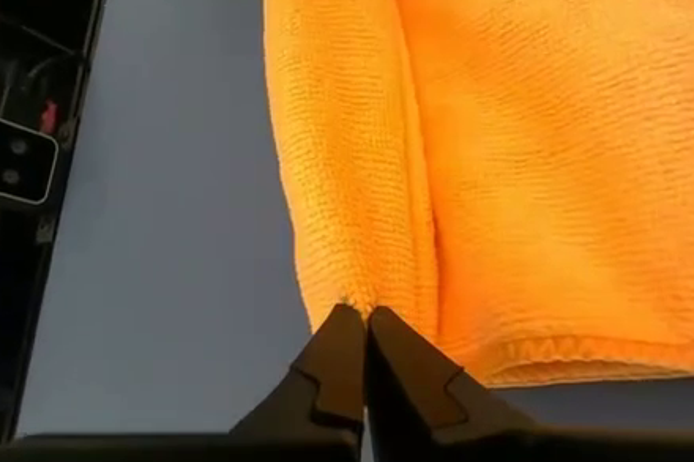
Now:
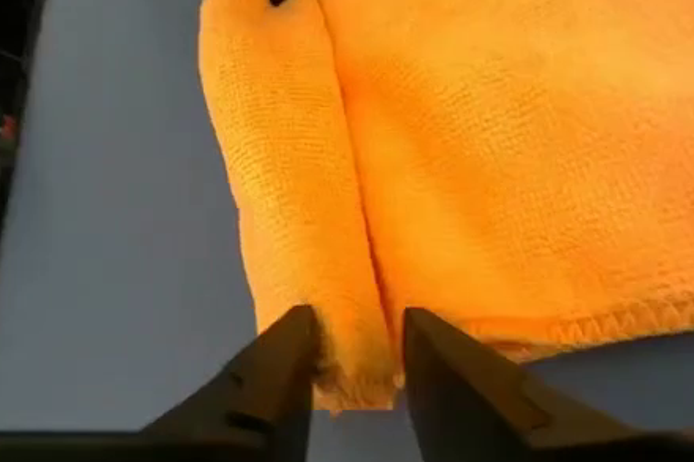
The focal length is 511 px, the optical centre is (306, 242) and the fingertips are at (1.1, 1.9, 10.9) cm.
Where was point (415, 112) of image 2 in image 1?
[531, 91]
